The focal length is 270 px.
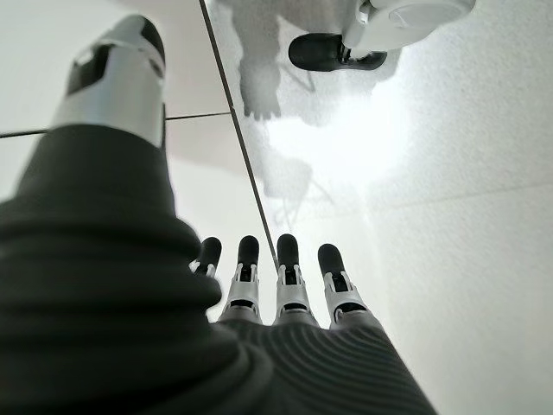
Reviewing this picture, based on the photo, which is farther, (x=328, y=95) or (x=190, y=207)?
(x=328, y=95)

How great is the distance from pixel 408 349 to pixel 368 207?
14.83 inches

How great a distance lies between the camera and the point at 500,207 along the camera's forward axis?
1.892ft

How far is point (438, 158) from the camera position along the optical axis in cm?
56.9

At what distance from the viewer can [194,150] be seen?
1.245ft

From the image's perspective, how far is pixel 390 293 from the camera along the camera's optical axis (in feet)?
2.15

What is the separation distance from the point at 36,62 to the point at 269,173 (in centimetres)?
47.6

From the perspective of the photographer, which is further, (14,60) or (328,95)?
(328,95)

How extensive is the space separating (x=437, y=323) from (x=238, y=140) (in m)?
0.63

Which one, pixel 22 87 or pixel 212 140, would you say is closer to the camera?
pixel 22 87

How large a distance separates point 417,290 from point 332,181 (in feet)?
1.07

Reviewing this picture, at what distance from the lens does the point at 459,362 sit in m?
0.67

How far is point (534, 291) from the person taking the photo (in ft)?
2.00

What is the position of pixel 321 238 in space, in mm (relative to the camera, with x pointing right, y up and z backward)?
(152, -109, -647)

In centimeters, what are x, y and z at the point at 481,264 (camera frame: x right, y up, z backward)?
(49.0, -15.7, -61.1)

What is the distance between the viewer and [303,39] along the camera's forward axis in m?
0.54

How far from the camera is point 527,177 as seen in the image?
0.55 metres

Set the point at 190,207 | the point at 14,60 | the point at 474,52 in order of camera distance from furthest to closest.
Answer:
the point at 474,52, the point at 190,207, the point at 14,60

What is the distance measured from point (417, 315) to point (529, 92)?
512mm

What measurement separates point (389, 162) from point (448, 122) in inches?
5.06

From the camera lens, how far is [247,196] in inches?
22.32

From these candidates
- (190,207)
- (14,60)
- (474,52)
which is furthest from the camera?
(474,52)

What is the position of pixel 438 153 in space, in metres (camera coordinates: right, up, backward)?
(0.369, 0.080, -0.566)
